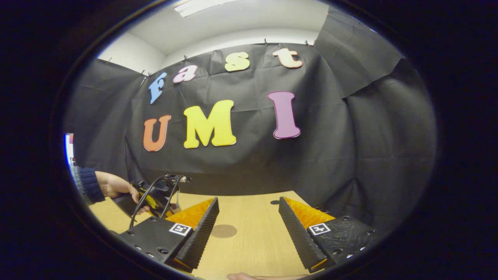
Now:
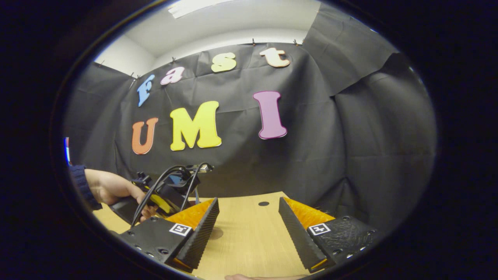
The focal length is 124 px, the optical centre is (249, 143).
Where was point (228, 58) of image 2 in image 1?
[241, 57]
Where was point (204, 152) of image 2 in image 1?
[218, 150]
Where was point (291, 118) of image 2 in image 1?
[304, 118]
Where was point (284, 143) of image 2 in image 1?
[297, 143]
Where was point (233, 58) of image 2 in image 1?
[246, 58]
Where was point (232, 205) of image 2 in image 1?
[245, 203]
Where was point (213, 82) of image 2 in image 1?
[227, 81]
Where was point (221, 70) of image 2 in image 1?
[235, 70]
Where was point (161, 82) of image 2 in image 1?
[173, 80]
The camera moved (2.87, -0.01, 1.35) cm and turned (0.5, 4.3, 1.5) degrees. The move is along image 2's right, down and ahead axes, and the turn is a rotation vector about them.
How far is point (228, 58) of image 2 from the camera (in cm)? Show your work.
In image 1: (241, 57)
Lens distortion: too large to triangulate
Estimated depth ≈ 80.8 cm
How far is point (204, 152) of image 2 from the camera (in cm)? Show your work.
In image 1: (218, 150)
Lens distortion: small
Corrected for the turn = (218, 150) rotated by (-0.5, -4.3, -1.5) degrees = (208, 152)
Shift in x = 208 - 204 = 4 px, too small to triangulate
Estimated depth ≈ 70.6 cm
